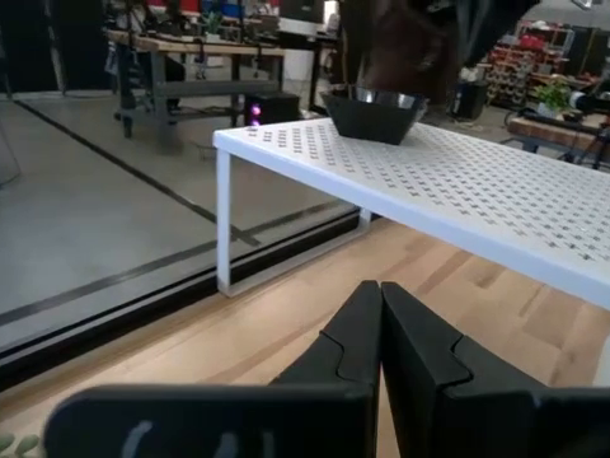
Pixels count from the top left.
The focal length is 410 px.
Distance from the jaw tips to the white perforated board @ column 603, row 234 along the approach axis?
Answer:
114 mm.
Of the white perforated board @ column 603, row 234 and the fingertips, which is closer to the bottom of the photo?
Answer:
The fingertips.
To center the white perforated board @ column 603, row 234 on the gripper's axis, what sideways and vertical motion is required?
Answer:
Right: 129 mm, then down: 22 mm.
